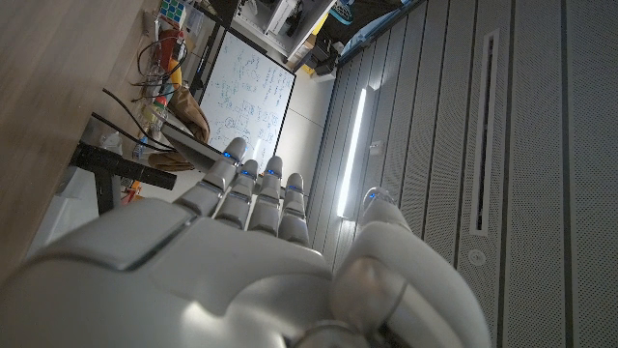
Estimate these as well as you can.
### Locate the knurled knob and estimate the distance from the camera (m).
Not in the image

### What's the straight distance from the spot at x=391, y=134 over to the spot at x=405, y=13? Report lengths in m. Digits only.
1.18

### Tell me the distance from the camera to the whiteboard. Report lengths in m. Digits only.
1.96

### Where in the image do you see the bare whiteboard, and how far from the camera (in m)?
No bare whiteboard in view

